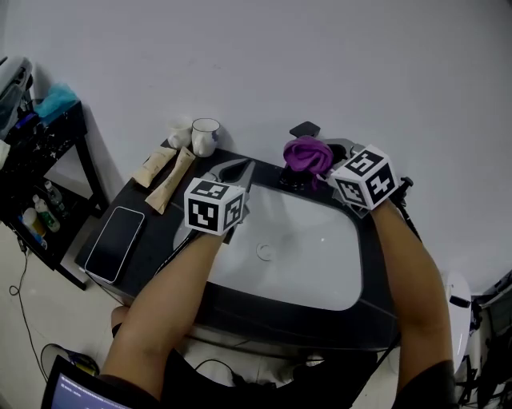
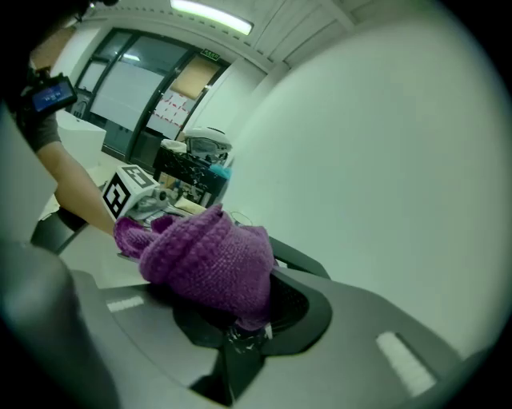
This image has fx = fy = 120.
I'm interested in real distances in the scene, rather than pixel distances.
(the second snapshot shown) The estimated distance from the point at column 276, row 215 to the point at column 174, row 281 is 27.9 cm.
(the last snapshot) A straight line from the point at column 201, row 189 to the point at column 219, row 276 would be 85.5 cm long.
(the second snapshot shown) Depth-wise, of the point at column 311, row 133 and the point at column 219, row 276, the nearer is the point at column 219, row 276.
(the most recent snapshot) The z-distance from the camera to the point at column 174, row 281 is 5.1 cm.
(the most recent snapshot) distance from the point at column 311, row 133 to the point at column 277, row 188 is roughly 20.6 cm
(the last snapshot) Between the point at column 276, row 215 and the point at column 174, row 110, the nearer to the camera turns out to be the point at column 276, row 215.
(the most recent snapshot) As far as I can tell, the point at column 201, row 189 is 81.7 cm from the camera.
